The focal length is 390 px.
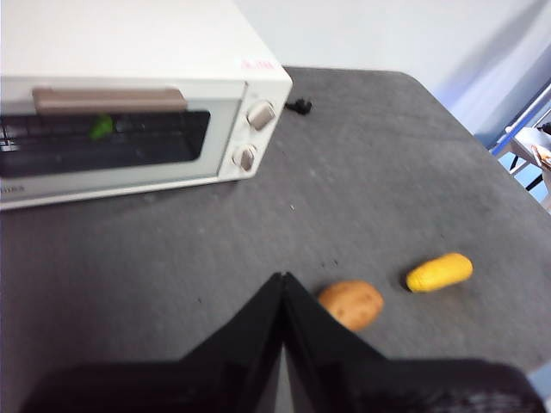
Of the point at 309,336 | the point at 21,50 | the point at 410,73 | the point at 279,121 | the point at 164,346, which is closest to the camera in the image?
the point at 309,336

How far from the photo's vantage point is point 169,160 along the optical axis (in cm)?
50.3

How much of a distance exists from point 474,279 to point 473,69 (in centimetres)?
91.6

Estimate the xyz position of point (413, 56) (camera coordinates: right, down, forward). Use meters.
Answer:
(0.374, -0.430, 1.119)

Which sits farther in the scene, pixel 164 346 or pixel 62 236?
pixel 62 236

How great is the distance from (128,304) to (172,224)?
126mm

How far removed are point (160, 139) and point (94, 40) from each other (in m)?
0.123

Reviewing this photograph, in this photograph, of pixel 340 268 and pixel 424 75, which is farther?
pixel 424 75

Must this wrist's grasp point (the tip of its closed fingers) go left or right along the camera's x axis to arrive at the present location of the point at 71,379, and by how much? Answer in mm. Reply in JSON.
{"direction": "left", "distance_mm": 30}

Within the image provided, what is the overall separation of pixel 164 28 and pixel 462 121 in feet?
4.623

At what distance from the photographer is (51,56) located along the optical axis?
1.189 feet

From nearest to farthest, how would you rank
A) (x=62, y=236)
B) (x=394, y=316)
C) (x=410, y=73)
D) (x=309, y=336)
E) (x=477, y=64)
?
1. (x=309, y=336)
2. (x=62, y=236)
3. (x=394, y=316)
4. (x=410, y=73)
5. (x=477, y=64)

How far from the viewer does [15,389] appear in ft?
1.174

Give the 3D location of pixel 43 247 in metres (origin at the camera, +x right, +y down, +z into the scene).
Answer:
(-0.275, 0.046, 0.452)

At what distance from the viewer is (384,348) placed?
518 millimetres

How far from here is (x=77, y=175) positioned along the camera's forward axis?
456mm

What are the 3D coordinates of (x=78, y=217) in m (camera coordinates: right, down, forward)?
(-0.255, 0.013, 0.493)

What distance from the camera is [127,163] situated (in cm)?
47.7

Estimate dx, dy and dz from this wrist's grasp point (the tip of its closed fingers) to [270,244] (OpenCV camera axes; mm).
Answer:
(-17, 25, 442)

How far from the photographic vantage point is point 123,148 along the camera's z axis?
458 mm

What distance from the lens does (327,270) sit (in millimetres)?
570

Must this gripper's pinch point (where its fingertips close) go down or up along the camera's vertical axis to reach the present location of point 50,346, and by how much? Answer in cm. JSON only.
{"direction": "down", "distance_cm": 10.9}

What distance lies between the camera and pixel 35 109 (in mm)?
336

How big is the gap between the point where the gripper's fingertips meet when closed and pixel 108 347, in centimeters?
35.6

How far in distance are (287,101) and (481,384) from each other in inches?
32.24

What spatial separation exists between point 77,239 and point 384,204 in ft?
1.632
